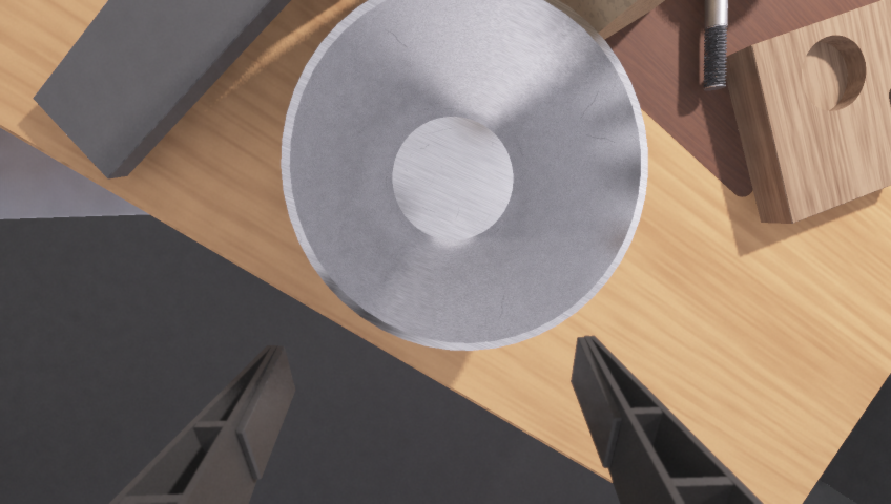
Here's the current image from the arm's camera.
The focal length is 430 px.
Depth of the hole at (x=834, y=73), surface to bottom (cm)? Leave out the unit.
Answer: 1.1
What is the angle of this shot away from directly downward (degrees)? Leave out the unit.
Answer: 9
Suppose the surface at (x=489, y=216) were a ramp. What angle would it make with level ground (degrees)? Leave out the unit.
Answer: 0
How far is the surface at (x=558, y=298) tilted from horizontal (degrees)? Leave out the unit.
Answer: 59
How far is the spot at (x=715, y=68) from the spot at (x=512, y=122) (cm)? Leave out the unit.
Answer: 12.7
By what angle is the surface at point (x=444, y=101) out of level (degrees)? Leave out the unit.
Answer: 54
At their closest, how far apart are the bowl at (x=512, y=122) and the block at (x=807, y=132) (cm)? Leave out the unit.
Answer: 11.3
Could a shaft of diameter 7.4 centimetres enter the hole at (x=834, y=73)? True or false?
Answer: false
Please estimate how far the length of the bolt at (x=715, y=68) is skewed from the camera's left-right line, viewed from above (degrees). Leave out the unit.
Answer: 87
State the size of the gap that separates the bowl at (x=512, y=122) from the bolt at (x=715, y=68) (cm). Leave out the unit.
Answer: 9.6
